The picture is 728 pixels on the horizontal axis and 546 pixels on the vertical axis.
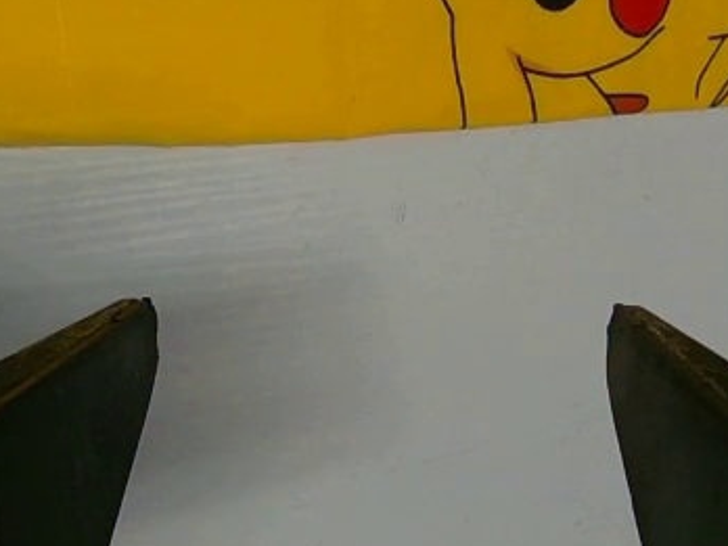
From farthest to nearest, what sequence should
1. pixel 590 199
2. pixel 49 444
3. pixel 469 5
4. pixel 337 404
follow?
pixel 590 199 → pixel 337 404 → pixel 469 5 → pixel 49 444

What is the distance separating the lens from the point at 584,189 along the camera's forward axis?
34.7 centimetres

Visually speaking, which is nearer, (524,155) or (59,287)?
(59,287)

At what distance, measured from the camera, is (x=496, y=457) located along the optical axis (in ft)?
1.209

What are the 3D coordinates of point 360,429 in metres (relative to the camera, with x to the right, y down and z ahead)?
(-0.001, 0.063, 0.334)

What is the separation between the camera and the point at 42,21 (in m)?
0.243

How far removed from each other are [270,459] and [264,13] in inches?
6.49

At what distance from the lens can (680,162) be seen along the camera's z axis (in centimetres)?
36.6

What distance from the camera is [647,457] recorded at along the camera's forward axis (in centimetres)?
12.4

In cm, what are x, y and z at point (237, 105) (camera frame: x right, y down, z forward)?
(-4.2, -5.6, 27.5)

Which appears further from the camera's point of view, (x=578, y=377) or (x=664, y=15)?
(x=578, y=377)

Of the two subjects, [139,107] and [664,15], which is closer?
[139,107]

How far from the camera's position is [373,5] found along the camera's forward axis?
284 mm

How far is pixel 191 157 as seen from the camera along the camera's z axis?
0.275m

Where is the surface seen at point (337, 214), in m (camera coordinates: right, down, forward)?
(-0.009, -0.022, 0.303)

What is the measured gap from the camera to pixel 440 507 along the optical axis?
1.191 feet

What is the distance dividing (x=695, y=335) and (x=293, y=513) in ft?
0.702

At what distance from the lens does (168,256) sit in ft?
0.924

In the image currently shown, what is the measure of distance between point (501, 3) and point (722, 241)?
0.571 feet

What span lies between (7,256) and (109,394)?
149 mm

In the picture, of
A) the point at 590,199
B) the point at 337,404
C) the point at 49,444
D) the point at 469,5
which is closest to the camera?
the point at 49,444

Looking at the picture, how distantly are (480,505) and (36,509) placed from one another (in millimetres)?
290
